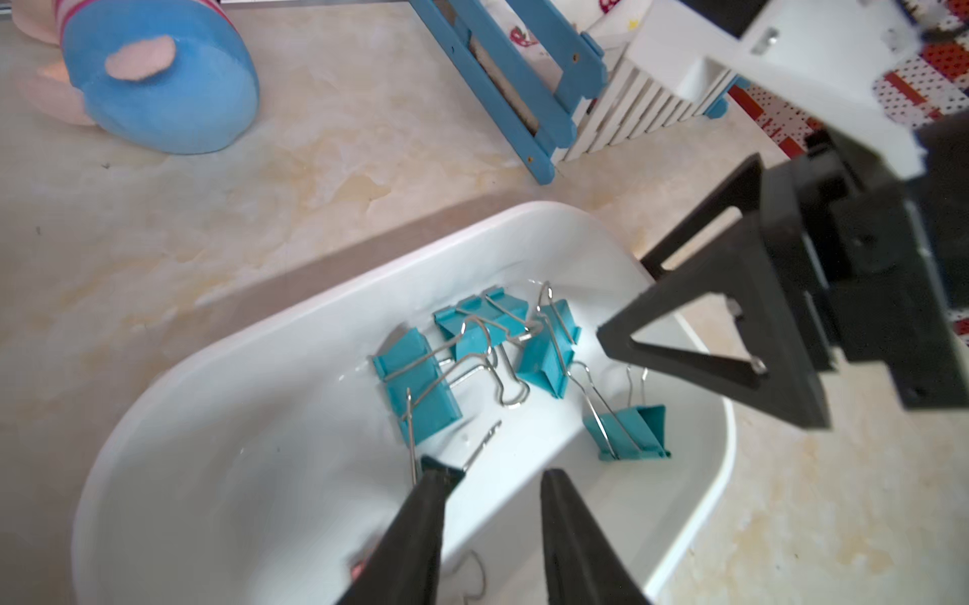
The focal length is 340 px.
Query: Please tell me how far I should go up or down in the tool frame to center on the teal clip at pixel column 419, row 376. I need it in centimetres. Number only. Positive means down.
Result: 3.1
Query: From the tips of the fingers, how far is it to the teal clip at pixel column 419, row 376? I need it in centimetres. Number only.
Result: 9.8
